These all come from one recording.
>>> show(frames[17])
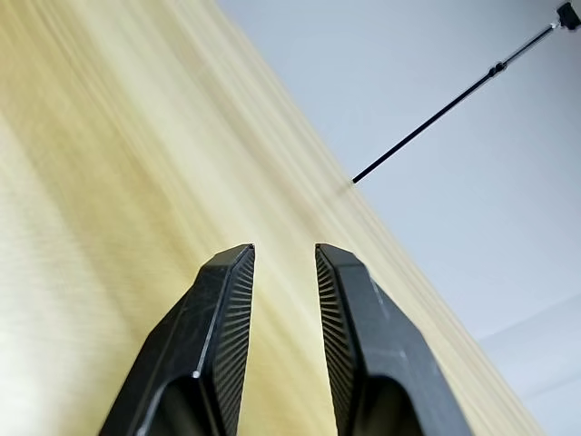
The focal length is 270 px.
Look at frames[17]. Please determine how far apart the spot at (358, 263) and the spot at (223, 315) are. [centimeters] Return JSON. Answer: {"estimate_cm": 3.6}
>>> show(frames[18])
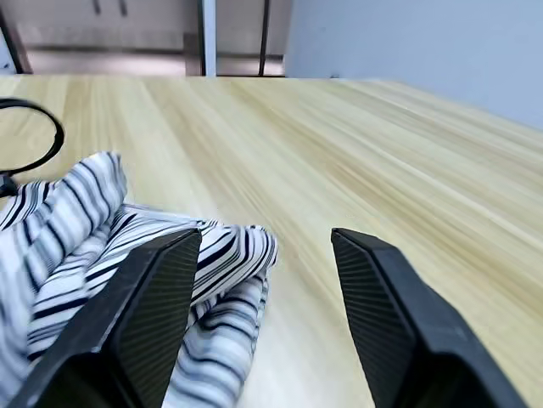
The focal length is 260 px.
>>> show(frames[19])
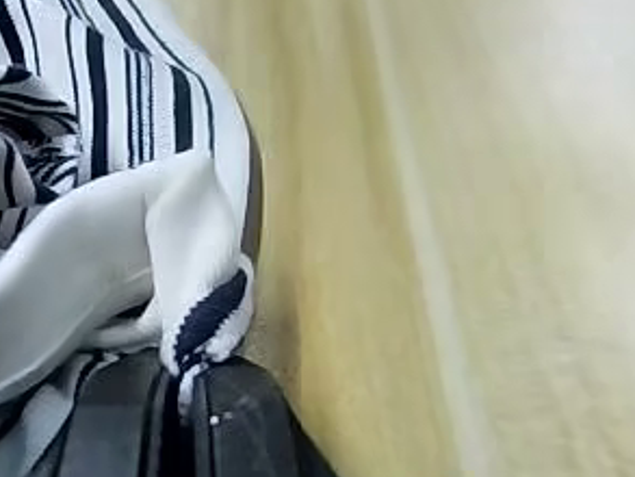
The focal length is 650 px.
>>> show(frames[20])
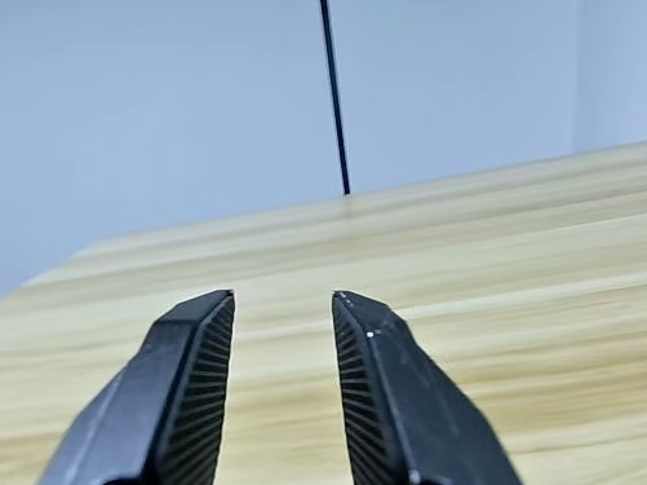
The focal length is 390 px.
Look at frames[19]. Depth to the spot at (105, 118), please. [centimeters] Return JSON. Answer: {"estimate_cm": 13.1}
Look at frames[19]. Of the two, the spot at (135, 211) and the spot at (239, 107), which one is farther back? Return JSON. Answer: {"estimate": "spot at (239, 107)"}
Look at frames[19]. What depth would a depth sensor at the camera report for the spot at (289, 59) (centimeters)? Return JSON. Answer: {"estimate_cm": 17.5}
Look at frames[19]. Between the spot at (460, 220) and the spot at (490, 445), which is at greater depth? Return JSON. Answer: {"estimate": "spot at (460, 220)"}
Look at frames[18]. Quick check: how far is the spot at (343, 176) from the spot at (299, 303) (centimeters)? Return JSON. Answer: {"estimate_cm": 20.7}
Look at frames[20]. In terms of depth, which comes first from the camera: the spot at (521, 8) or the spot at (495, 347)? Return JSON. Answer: {"estimate": "spot at (495, 347)"}
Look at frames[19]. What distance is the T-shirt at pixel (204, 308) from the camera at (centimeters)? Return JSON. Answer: {"estimate_cm": 9.0}
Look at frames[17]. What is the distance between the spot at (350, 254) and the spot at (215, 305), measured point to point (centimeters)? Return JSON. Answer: {"estimate_cm": 3.9}
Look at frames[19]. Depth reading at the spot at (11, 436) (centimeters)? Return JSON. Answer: {"estimate_cm": 7.8}
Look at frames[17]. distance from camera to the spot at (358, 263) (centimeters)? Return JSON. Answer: {"estimate_cm": 7.3}
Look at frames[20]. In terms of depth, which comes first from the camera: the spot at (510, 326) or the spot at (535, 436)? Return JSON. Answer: {"estimate": "spot at (535, 436)"}
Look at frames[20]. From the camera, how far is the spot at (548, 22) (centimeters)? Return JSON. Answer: {"estimate_cm": 96.3}
